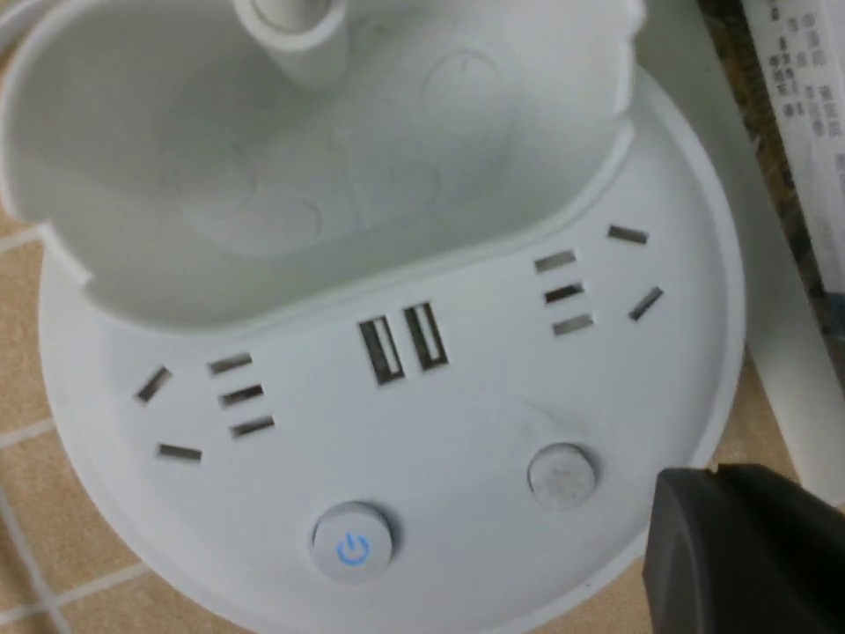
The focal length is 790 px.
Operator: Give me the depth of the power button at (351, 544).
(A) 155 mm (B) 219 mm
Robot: A
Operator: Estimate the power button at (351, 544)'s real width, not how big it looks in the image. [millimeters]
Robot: 16 mm
